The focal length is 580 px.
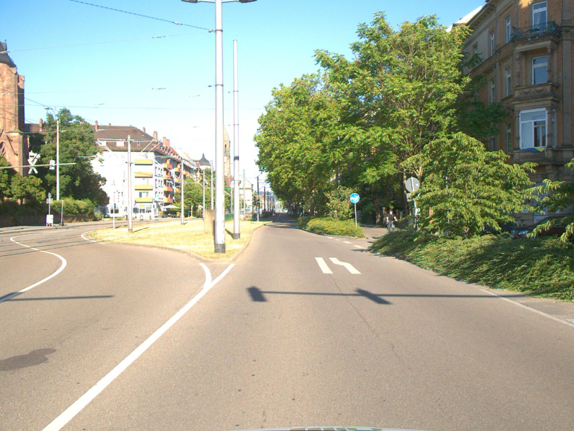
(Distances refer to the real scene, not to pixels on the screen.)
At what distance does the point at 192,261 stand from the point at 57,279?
4667mm

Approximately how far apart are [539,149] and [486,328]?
31.1m

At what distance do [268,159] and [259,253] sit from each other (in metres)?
55.8

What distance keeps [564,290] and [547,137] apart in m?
28.2

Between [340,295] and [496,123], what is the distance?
29999 millimetres

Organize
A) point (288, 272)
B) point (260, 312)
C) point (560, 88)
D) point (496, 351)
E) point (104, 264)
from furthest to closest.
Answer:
point (560, 88) → point (104, 264) → point (288, 272) → point (260, 312) → point (496, 351)

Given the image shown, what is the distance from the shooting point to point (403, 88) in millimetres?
37306

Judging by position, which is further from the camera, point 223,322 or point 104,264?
point 104,264

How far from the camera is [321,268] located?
16.4 metres

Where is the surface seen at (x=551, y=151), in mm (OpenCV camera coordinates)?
(16460, -3771, 35456)

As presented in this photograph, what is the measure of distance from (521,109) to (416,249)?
21973 mm

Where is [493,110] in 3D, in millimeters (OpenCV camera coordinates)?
(13548, -6552, 37656)

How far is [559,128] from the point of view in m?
36.1

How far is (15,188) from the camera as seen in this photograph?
195ft

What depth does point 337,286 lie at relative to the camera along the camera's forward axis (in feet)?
41.0

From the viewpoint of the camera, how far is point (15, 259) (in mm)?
21579

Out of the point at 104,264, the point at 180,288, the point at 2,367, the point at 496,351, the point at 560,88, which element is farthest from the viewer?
the point at 560,88

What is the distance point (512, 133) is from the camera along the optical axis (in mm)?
39776

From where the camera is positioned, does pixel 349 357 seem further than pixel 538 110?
No

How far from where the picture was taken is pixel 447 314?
924 centimetres

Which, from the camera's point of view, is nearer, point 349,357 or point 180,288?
point 349,357

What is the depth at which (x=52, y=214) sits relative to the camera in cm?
7605

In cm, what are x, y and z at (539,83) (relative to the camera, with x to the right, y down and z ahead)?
(1580, -786, 3577)
